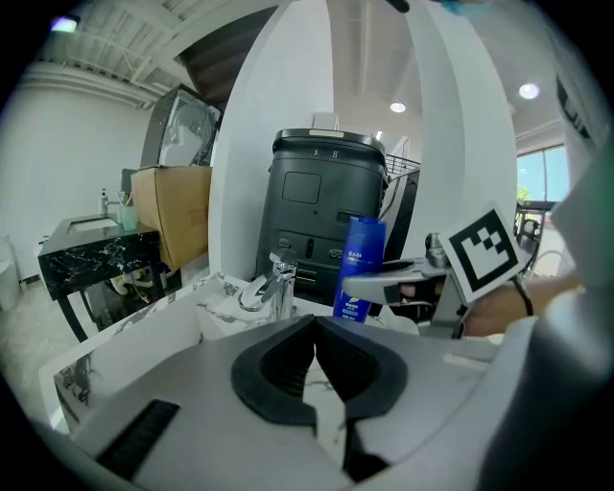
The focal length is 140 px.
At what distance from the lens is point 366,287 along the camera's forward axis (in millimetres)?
152

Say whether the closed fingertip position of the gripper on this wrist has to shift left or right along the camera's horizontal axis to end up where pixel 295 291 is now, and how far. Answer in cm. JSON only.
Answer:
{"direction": "left", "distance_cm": 7.2}

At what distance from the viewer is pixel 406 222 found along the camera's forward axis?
668 millimetres

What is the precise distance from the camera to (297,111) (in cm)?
97.3

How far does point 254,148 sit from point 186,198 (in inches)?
16.79

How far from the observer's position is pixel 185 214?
0.531 metres

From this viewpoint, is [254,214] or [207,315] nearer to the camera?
[207,315]

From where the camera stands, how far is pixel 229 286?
0.336 metres

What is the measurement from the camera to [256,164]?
71.5 cm

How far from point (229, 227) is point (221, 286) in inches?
15.60

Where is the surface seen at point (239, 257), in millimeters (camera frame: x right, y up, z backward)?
(-389, -76, -758)

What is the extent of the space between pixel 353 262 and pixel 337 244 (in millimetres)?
414

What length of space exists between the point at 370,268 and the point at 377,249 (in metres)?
0.025

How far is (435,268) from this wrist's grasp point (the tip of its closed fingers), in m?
0.115

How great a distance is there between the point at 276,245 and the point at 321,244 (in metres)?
0.203

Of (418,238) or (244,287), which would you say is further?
(418,238)

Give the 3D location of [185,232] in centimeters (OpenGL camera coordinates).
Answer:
(-57.4, 5.3, -55.3)

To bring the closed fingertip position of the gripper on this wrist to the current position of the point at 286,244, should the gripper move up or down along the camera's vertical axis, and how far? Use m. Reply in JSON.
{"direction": "up", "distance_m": 0.053}

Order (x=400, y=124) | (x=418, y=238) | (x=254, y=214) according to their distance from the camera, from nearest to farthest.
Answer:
(x=418, y=238)
(x=254, y=214)
(x=400, y=124)

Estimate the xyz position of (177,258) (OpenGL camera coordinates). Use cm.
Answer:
(-61.8, -6.8, -53.8)

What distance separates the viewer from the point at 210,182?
616 mm

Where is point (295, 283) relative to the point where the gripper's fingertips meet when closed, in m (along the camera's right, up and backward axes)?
(-0.069, -0.128, -0.537)

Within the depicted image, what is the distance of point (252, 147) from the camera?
64.4cm

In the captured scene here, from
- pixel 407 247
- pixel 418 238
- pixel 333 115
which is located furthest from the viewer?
pixel 333 115

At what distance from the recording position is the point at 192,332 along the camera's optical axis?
0.860 feet

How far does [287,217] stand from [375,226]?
47.8 cm

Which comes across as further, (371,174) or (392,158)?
(392,158)
